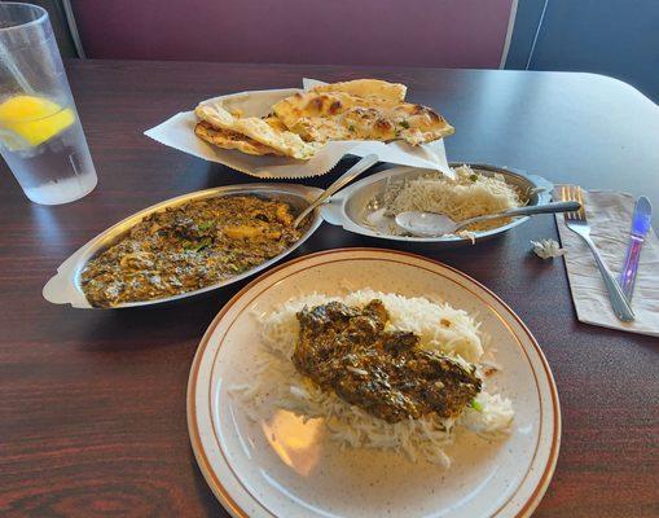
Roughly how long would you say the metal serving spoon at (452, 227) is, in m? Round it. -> 0.16 m
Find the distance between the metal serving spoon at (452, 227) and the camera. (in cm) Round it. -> 51 cm
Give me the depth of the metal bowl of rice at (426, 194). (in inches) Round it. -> 21 in
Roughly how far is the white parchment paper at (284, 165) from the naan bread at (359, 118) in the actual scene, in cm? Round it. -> 11 cm
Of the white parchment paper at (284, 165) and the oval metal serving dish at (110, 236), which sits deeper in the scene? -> the white parchment paper
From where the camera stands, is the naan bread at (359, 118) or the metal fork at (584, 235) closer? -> the metal fork
